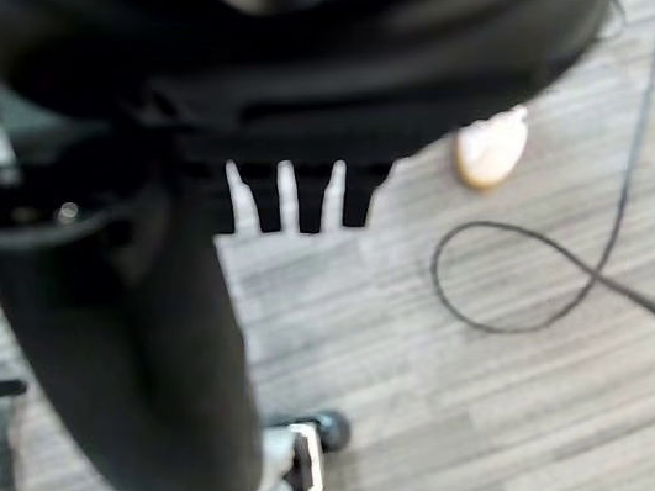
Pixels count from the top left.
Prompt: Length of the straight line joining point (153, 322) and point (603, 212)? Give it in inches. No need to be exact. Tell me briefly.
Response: ~27 inches

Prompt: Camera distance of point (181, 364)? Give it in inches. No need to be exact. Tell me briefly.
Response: It's about 3 inches away.

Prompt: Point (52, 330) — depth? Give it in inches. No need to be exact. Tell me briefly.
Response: Roughly 2 inches from the viewpoint.

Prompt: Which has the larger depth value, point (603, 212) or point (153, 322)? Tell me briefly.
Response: Point (603, 212), it's more distant.

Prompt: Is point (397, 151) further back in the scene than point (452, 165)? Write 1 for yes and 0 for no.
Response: 0

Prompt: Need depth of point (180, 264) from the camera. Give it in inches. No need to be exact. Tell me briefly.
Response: About 3 inches from the camera.

